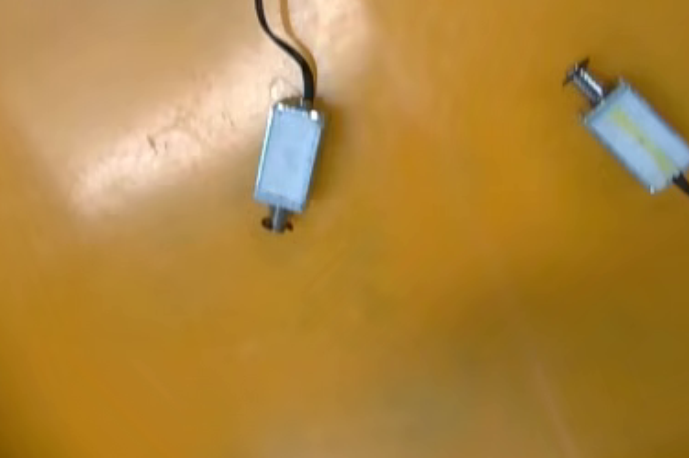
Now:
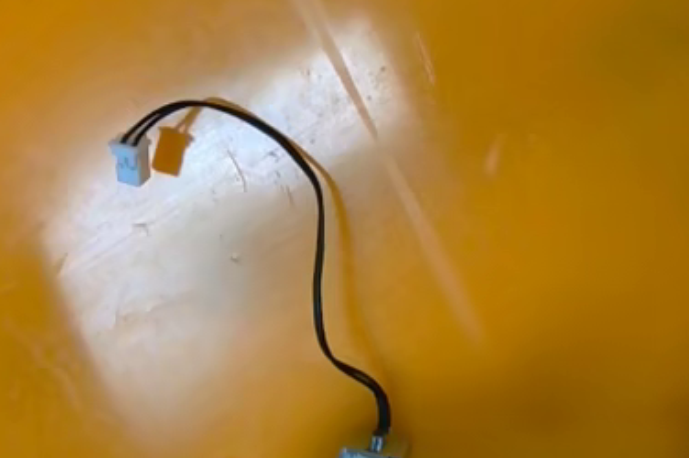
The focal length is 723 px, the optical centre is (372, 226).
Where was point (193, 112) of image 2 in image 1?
out of view
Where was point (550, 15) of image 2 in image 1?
out of view
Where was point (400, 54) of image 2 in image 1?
out of view
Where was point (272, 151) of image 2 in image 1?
out of view
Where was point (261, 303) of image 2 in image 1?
out of view
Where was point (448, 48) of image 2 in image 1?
out of view
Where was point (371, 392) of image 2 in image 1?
[298, 67]
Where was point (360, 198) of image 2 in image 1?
out of view
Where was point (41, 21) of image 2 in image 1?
out of view
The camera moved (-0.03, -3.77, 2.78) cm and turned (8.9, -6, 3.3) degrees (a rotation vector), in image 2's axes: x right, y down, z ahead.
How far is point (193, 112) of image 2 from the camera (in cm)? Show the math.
Match in image 1: out of view, so can't triangulate
Depth by eye: about 12.6 cm
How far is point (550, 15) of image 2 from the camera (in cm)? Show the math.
Match in image 1: out of view, so can't triangulate
Depth by eye: about 11.1 cm
